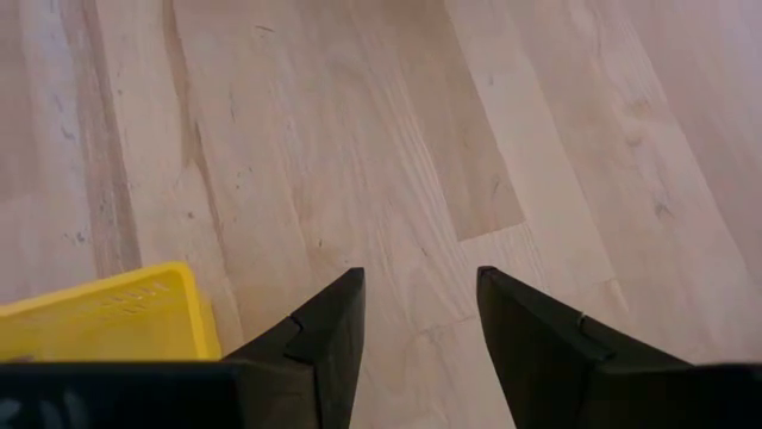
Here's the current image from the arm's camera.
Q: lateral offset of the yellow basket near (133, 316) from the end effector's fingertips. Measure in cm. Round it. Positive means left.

14

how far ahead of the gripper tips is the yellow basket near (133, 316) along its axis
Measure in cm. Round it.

8

